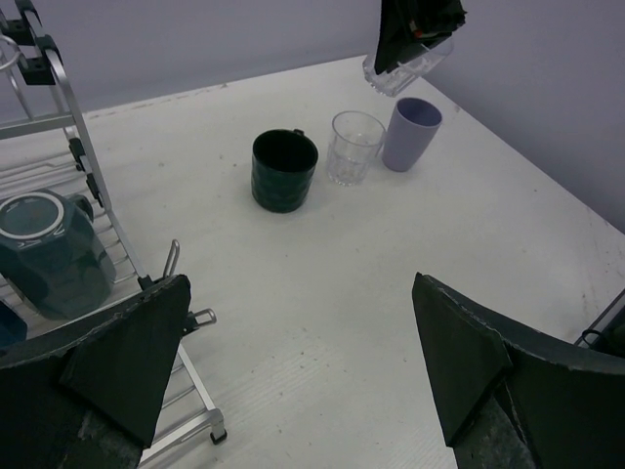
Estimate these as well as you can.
To set a cup down right next to the dish rack at column 68, row 171, which side of the image should it go on, right or left? Left
Which side, right or left, should the arm veer to deliberately nudge the dish rack at column 68, row 171? Left
